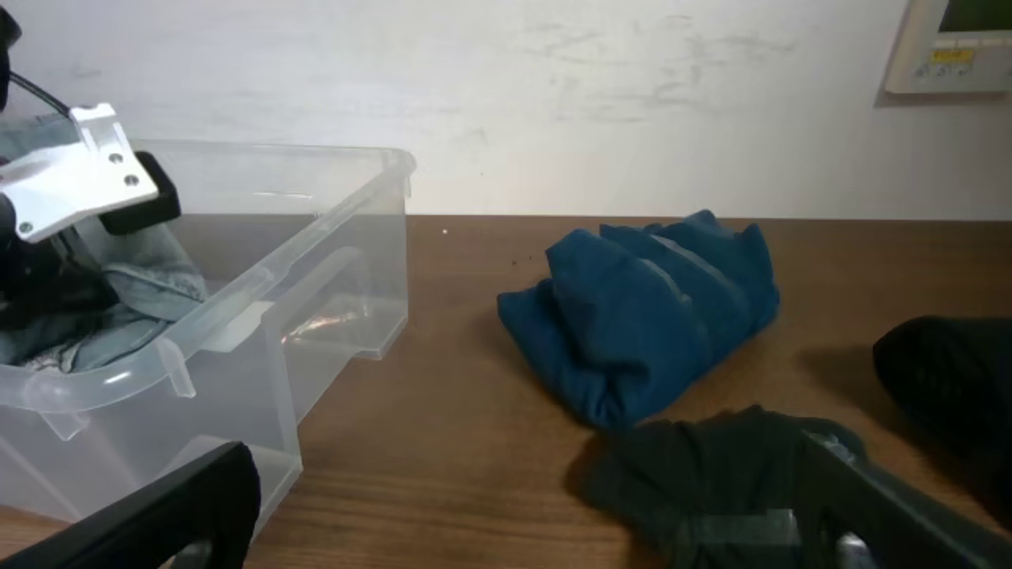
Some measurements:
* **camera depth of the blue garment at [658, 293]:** 30.5 centimetres
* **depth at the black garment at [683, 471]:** 25.6 centimetres
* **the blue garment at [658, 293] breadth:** 11.3 centimetres
